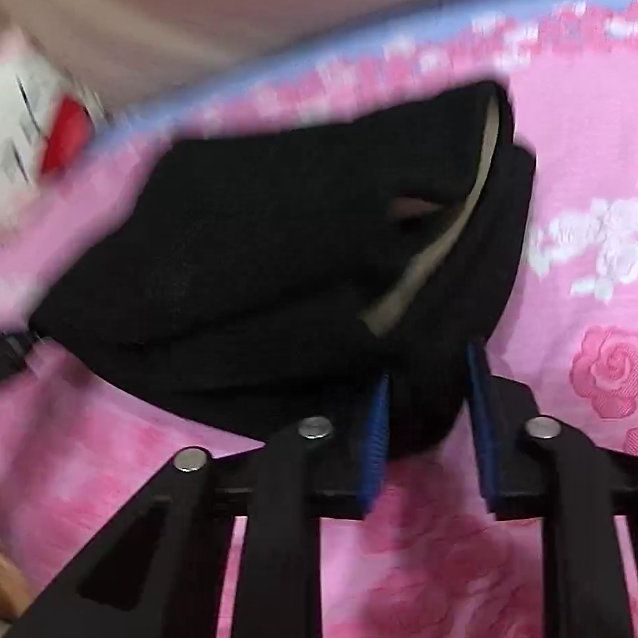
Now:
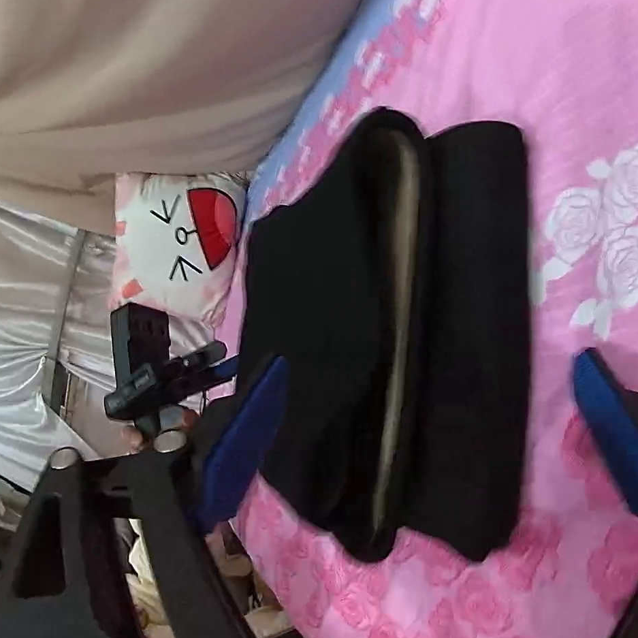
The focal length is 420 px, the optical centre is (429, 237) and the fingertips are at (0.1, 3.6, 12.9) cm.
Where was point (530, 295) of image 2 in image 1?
[529, 268]
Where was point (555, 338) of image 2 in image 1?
[557, 300]
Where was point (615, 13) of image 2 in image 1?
[621, 129]
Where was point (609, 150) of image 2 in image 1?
[609, 196]
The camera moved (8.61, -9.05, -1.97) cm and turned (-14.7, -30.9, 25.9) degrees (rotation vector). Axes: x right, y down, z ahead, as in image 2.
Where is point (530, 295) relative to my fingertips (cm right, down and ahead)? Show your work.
Match in image 1: (529, 268)
Lens distortion: small
Without the rotation = (529, 268) rotated by (14.7, 30.9, -25.9) degrees = (815, 19)
Parallax in x = 815 - 530 = 285 px
Pixels from centre = 815 - 429 = 386 px
Depth = (focal length × move right - pixels from centre × move ahead) / parallax = (420 × 8.61 - 386 × (-1.97)) / 285 = (3616.2 - (-760.42)) / 285 = 4376.62 / 285 = 15.4 cm
Right of the camera = (x - centre x) × depth / focal length = (530 - 429) × 15.4 / 420 = 3.7 cm
Down from the camera = (y - centre y) × depth / focal length = (295 - 237) × 15.4 / 420 = 2.1 cm
Offset = (right, down, depth) - fingertips = (3.7, 2.1, 15.4) - (0.1, 3.6, 12.9) = (3.6, -1.5, 2.5) cm
Is that point where the fingertips would close? no
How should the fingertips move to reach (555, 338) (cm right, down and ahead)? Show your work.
Match in image 1: (557, 300)
Lens distortion: small
Without the rotation = (557, 300) rotated by (14.7, 30.9, -25.9) degrees = (885, 37)
Parallax in x = 885 - 555 = 330 px
Pixels from centre = 885 - 429 = 456 px
Depth = (focal length × move right - pixels from centre × move ahead) / parallax = (420 × 8.61 - 456 × (-1.97)) / 330 = (3616.2 - (-898.32)) / 330 = 4514.52 / 330 = 13.7 cm
Right of the camera ≈ 4.3 cm
Down from the camera ≈ 3.5 cm
Offset = (right, down, depth) - fingertips = (4.3, 3.5, 13.7) - (0.1, 3.6, 12.9) = (4.2, -0.1, 0.8) cm
Is that point where the fingertips would close? maybe
